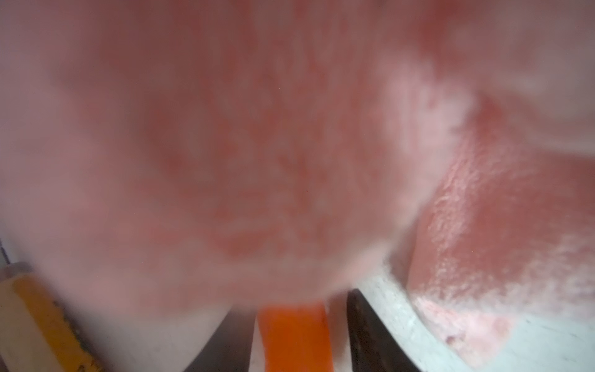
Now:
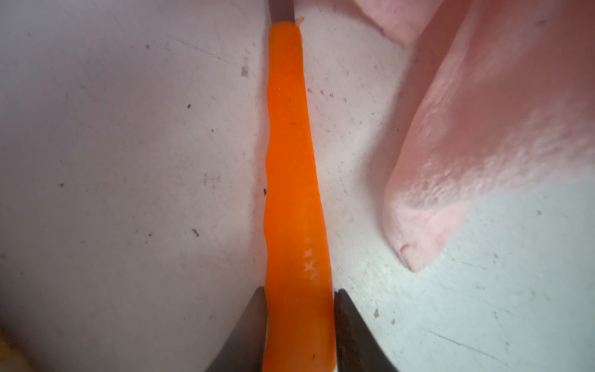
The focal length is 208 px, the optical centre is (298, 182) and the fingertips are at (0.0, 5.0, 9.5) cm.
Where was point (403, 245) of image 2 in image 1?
[447, 338]
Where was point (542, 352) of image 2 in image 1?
out of view
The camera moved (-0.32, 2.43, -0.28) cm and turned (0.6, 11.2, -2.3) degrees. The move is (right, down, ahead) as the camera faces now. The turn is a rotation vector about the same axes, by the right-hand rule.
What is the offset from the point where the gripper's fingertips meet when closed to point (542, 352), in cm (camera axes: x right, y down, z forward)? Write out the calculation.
Same point in image 1: out of view, so can't triangulate
Depth ≈ 10.8 cm
Right of the camera ≈ 12.7 cm
Down from the camera ≈ 8.2 cm
From the fingertips = (right, down, depth) − fingertips = (12.7, 8.2, 10.8) − (0.0, 5.0, 9.5) = (12.7, 3.2, 1.3) cm
If I closed now, would that point be between the fingertips? no
